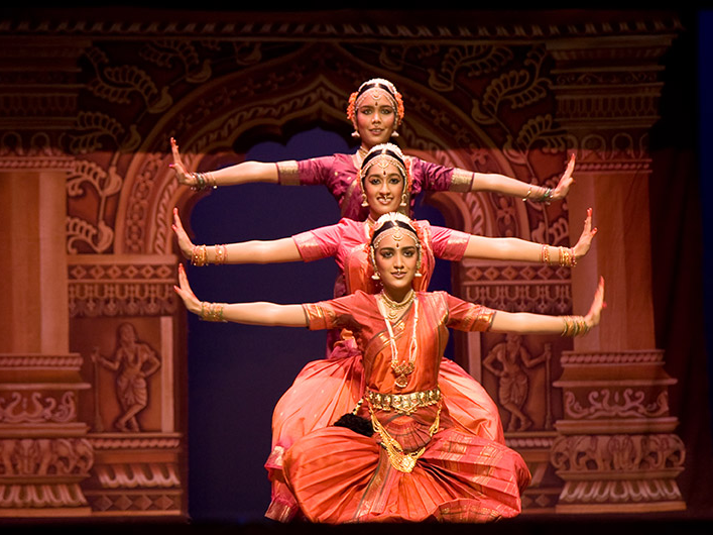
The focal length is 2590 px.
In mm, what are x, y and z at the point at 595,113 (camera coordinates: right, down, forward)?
(1127, -725, 12210)

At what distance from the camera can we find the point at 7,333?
12.1 m

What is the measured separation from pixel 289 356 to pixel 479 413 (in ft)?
13.0

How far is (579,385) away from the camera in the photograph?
12077 millimetres

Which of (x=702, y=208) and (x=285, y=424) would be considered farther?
(x=702, y=208)

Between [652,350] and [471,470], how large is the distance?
390 centimetres

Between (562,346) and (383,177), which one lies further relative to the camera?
(562,346)

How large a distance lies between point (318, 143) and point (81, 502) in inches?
96.3

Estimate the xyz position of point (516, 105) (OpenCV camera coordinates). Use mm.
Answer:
(759, -766, 12257)

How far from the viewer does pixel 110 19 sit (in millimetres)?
12048

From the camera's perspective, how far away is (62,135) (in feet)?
39.8

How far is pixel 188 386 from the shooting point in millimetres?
12548

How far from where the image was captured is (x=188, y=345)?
1257cm

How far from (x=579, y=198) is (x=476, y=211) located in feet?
1.63

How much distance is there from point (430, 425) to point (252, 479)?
4.25 metres

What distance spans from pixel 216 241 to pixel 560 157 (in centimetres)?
182

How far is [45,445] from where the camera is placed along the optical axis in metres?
11.9

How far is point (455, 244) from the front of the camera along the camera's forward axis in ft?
31.2

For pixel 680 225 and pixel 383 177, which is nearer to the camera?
pixel 383 177

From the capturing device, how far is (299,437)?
887 cm

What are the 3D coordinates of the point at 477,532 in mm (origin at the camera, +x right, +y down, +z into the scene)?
(256, 560, 5480)
